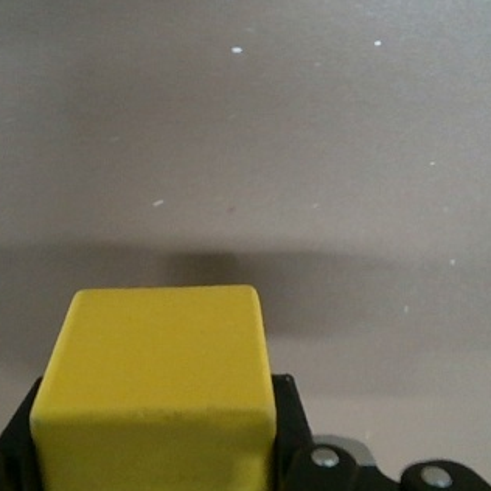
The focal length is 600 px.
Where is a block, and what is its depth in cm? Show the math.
Position in the image: (154, 415)
Edge pixels: (31, 421), (274, 421)
Apparent span = 274 - 31 = 243 px
Real span: about 4.7 cm
Distance from the camera = focal length * real span / apparent span = 600 * 4.7 / 243 = 11.6 cm
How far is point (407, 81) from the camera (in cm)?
15.9
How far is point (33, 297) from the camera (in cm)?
19.1
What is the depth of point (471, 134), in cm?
16.4
